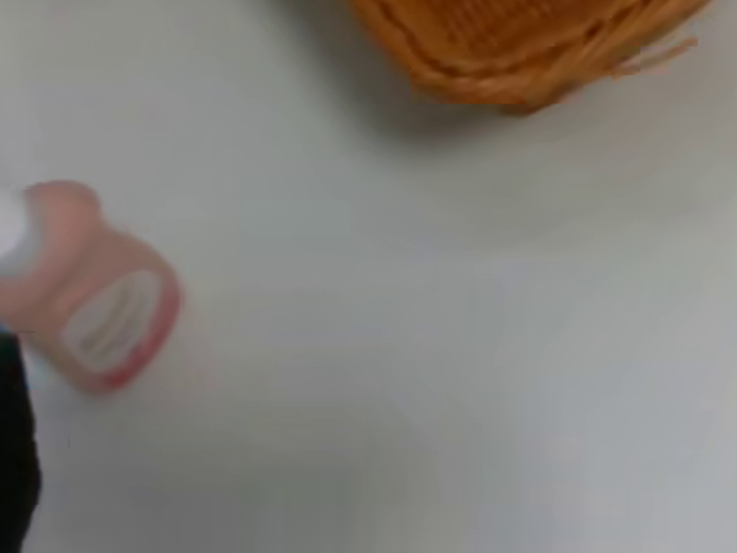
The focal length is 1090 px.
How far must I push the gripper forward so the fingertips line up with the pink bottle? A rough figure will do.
Something like 22 cm.

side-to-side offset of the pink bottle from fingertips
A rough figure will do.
About 12 cm to the left.

